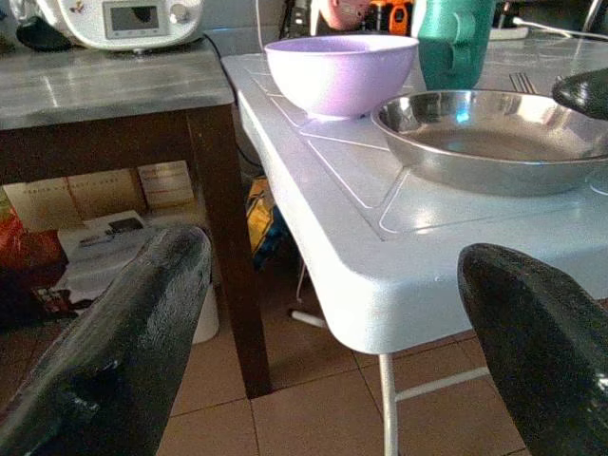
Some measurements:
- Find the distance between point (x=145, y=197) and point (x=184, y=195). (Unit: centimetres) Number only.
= 10.7
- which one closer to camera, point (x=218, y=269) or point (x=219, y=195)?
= point (x=219, y=195)
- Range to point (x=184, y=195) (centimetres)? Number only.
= 112.0
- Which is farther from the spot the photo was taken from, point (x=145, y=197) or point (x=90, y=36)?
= point (x=145, y=197)
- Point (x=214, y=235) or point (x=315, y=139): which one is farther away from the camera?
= point (x=214, y=235)
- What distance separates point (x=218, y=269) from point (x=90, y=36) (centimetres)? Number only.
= 53.4
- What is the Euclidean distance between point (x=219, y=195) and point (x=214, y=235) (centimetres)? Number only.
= 7.8
